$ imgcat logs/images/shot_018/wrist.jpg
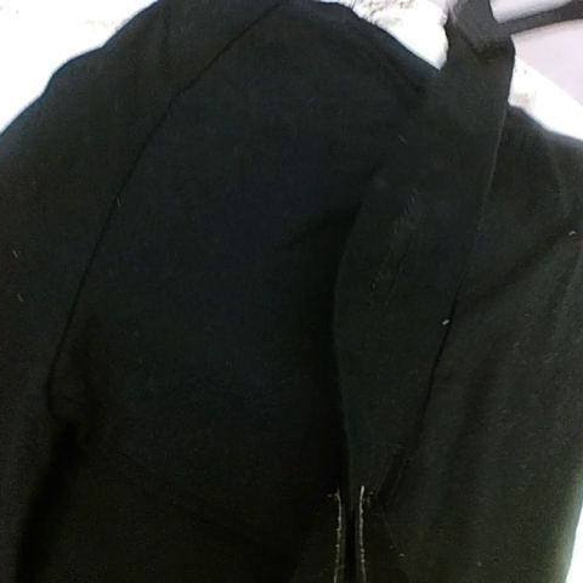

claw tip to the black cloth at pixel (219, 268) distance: 9 centimeters
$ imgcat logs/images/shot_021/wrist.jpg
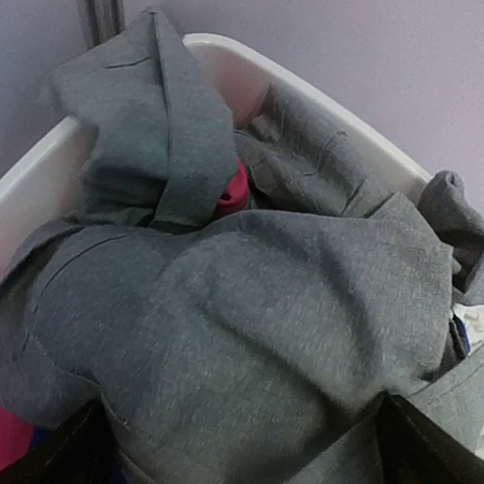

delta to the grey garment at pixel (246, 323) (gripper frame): 0 centimeters right, 3 centimeters up, 1 centimeter forward
